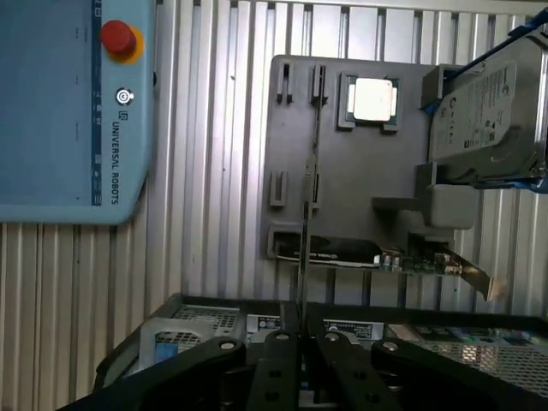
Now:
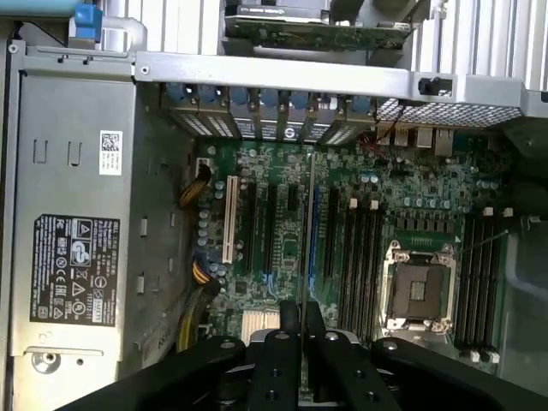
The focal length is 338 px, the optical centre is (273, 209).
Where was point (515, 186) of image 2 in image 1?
out of view
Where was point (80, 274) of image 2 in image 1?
out of view
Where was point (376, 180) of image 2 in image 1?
hidden
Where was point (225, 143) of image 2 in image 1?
hidden
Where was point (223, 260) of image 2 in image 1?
out of view
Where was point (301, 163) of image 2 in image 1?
hidden
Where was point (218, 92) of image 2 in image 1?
hidden
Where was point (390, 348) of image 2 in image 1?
on the gripper
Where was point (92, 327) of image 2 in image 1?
out of view
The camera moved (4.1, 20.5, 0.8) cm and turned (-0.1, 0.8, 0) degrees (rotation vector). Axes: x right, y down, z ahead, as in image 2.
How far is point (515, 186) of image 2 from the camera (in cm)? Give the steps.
In image 1: out of view, so can't triangulate
Depth: about 33.9 cm
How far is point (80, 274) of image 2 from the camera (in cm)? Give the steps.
In image 1: out of view, so can't triangulate
Depth: about 19.5 cm
